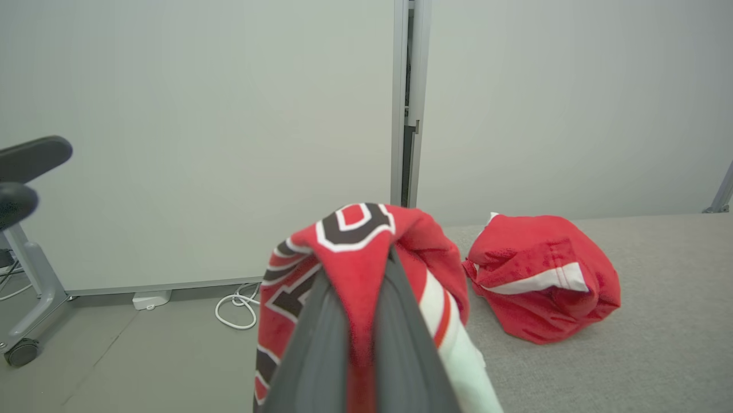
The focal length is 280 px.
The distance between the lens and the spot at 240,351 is 68 centimeters.
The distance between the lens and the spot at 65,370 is 62 centimeters.
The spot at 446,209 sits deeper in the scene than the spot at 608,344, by 54 centimeters.
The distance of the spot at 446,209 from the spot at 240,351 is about 65 centimeters.
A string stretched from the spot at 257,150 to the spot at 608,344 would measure 69 centimeters.
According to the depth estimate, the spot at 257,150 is 67 centimeters from the camera.
